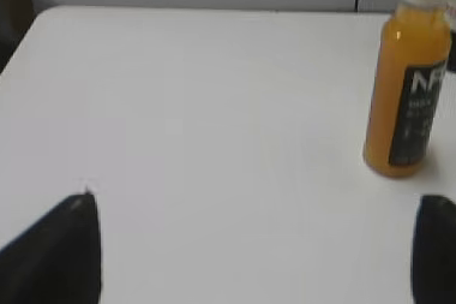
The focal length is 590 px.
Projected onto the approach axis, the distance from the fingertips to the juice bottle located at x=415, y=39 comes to 33.3cm.
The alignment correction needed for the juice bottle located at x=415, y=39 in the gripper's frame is 12.6cm right and 5.5cm down.
